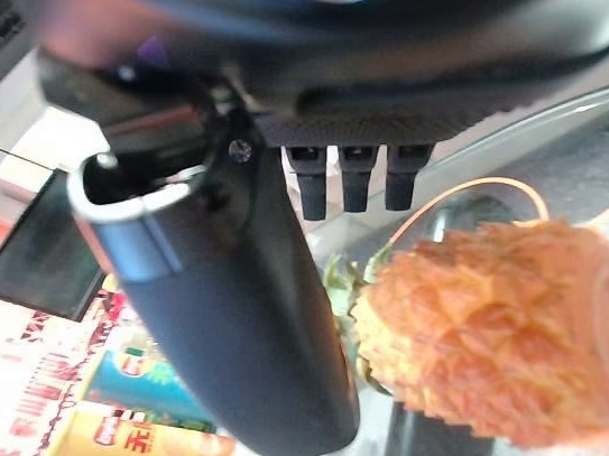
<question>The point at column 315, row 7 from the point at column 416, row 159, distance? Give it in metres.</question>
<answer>0.080</answer>
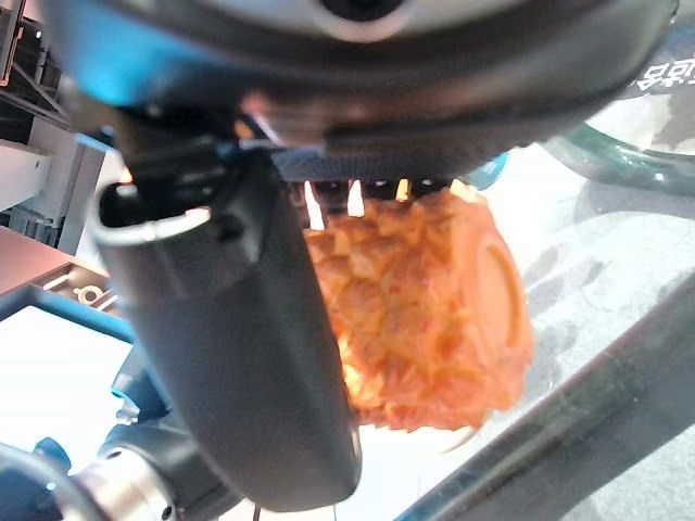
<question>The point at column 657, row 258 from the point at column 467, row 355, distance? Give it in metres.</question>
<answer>0.255</answer>
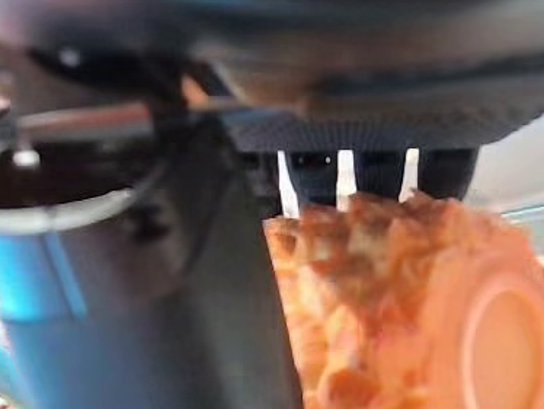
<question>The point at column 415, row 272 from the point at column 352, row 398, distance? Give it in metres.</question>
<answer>0.028</answer>
